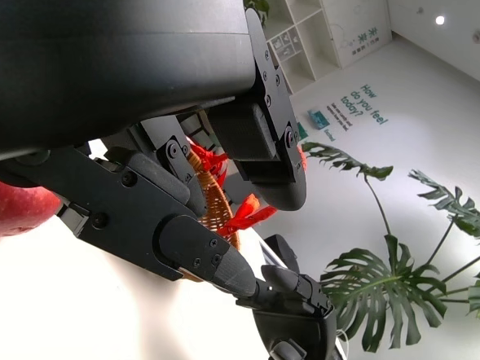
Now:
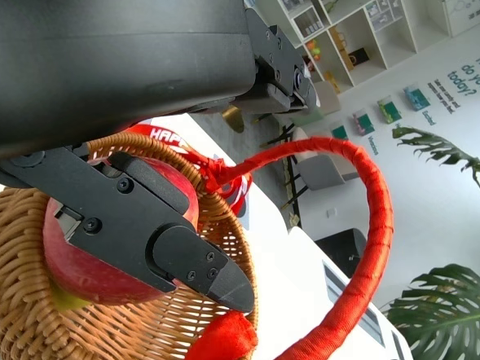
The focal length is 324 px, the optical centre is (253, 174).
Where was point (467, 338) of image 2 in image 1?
[368, 301]
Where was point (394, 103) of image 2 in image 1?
[301, 123]
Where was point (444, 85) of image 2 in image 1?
[339, 108]
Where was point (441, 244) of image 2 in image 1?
[347, 240]
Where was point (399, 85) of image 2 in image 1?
[304, 107]
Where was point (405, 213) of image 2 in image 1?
[317, 217]
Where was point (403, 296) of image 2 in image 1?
[321, 279]
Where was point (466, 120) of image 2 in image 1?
[357, 136]
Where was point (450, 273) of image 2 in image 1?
[354, 255]
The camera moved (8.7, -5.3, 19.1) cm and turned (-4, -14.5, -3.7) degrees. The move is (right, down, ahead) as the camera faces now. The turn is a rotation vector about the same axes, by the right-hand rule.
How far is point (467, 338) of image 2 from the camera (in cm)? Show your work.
Match in image 1: (368, 301)
Lens distortion: small
Corrected for the turn = (368, 301) rotated by (4, 14.5, 3.7) degrees = (458, 301)
Parallax in y = 301 - 338 = -37 px
Pixels from centre = 301 - 174 = 127 px
Depth = (focal length * move down - pixels from centre * move ahead) / parallax = (324 * (-5.3) - 127 * 19.1) / (-37) = (-1717.2 - 2425.7) / (-37) = -4142.9 / (-37) = 112.0 cm
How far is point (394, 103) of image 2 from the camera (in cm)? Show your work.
Match in image 1: (301, 123)
Lens distortion: small
Corrected for the turn = (301, 123) rotated by (4, 14.5, 3.7) degrees = (396, 101)
Parallax in x = 396 - 394 = 2 px, too small to triangulate
Depth ≈ 330.7 cm
